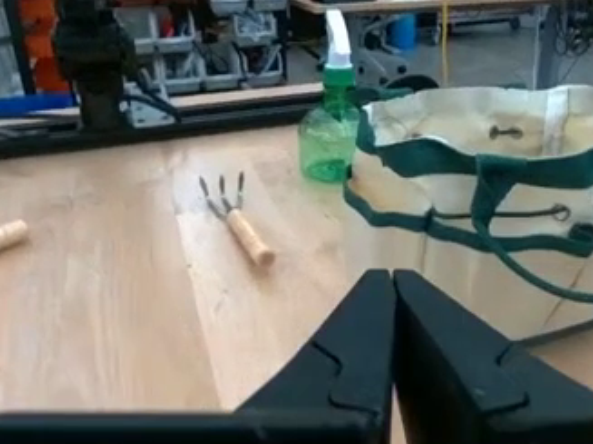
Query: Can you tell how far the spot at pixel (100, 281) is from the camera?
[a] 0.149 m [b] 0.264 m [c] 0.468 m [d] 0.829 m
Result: [c]
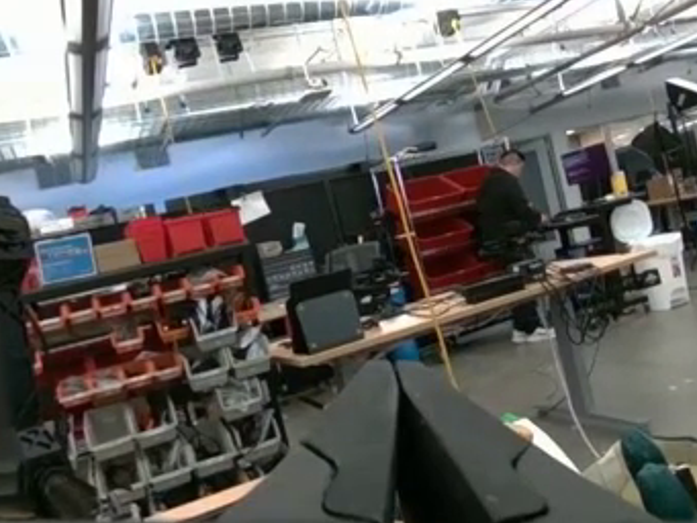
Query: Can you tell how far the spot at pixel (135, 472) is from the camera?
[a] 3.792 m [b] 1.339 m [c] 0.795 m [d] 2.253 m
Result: [d]
